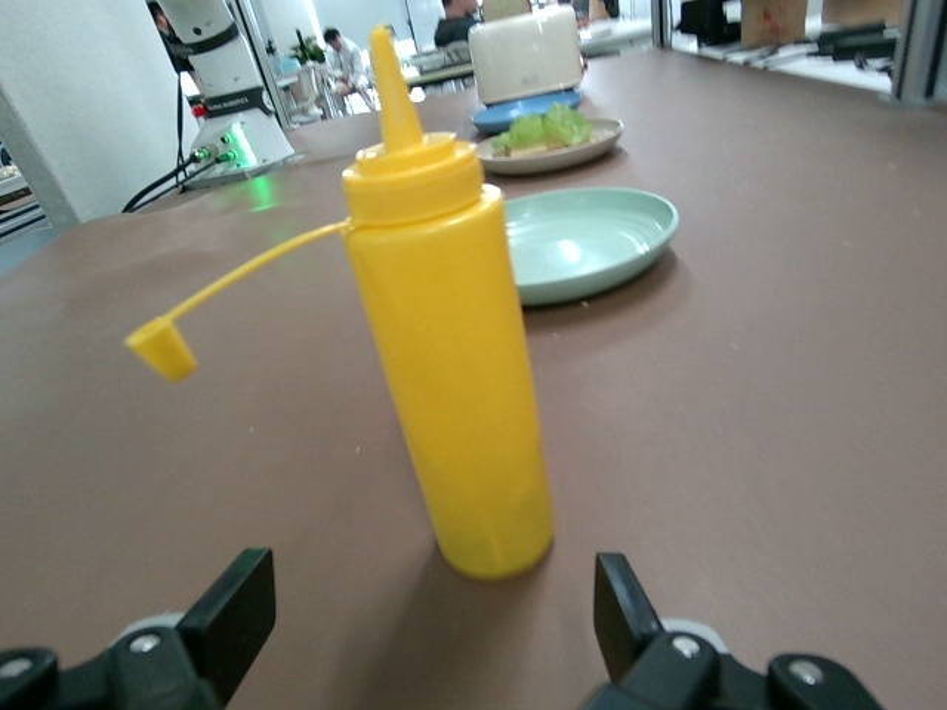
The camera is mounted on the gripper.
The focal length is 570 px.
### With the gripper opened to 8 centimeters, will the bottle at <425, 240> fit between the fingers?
yes

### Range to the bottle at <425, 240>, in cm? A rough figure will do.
About 14 centimeters from the camera.

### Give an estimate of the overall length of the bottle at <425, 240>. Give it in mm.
It comes to about 171 millimeters.

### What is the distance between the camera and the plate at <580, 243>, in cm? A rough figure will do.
Somewhere near 46 centimeters.

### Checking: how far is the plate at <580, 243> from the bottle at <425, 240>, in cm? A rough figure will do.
Estimated: 33 centimeters.

